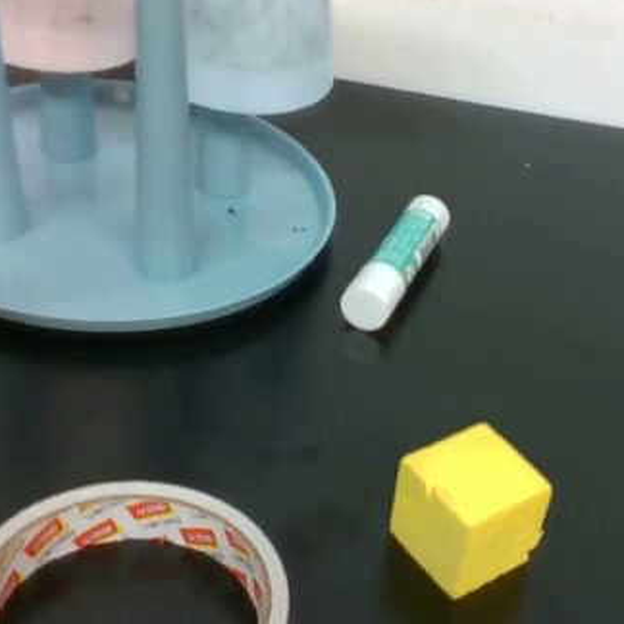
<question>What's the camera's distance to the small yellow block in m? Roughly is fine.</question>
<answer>Around 0.35 metres</answer>
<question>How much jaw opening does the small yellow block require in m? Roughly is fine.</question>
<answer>Around 0.05 metres</answer>
